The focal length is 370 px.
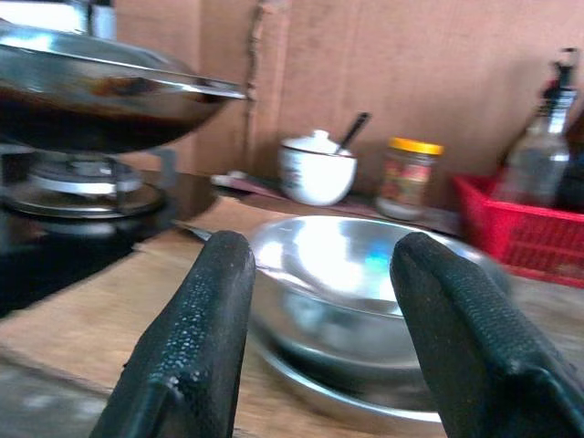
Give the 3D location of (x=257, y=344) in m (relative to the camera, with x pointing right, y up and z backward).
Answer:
(-0.016, -0.063, -0.180)

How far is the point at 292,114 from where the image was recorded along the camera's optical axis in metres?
0.651

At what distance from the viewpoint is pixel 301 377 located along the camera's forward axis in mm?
160

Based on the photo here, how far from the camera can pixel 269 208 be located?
0.521 m

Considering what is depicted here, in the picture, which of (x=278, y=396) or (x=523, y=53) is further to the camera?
(x=523, y=53)

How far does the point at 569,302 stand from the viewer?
1.171 feet

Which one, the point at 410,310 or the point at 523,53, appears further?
the point at 523,53

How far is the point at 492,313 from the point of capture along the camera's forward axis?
62 millimetres

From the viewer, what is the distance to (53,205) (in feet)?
1.334

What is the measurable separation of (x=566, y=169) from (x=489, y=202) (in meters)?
0.113

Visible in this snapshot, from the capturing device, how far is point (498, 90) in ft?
1.828

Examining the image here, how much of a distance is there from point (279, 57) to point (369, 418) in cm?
59.8

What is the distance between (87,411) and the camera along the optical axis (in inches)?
6.63

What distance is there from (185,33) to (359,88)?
32.6cm

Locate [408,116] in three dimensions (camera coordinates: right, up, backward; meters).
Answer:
(0.189, 0.158, -0.601)

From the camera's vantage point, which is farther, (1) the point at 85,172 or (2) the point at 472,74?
(2) the point at 472,74
